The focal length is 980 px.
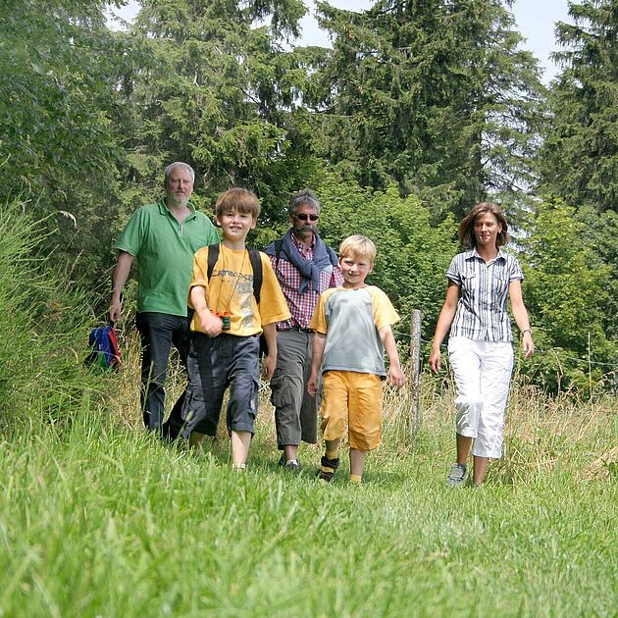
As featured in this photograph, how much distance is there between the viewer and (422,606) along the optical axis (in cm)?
231

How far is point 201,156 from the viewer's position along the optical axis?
30.8 m

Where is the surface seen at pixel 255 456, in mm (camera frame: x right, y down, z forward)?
(-446, 1232, 8188)

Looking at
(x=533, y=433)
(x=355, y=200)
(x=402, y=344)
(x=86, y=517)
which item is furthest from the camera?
(x=355, y=200)

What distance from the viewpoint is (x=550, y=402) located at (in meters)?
10.1

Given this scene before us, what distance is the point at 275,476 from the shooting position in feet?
16.4

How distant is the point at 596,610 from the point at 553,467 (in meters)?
4.69

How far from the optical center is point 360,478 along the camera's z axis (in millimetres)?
7000

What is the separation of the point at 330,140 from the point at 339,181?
1.49 m

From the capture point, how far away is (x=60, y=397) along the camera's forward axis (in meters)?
5.77

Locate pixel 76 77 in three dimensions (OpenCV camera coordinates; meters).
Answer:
(-3.30, -3.28, 13.88)

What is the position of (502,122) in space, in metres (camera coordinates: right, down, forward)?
(7.51, -7.24, 38.00)

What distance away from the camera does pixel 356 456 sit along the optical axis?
6.98 metres

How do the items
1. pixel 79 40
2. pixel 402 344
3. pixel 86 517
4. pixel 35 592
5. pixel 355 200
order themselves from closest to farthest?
pixel 35 592, pixel 86 517, pixel 79 40, pixel 402 344, pixel 355 200

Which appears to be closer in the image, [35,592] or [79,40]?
[35,592]

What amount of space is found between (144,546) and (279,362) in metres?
5.14

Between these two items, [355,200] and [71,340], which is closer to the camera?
[71,340]

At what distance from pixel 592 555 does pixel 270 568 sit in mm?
2605

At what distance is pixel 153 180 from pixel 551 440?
24.7 meters

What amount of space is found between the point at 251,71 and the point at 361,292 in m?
26.4

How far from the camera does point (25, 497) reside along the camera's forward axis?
280 cm

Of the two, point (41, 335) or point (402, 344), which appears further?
point (402, 344)

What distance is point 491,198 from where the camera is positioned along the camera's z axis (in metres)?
37.1
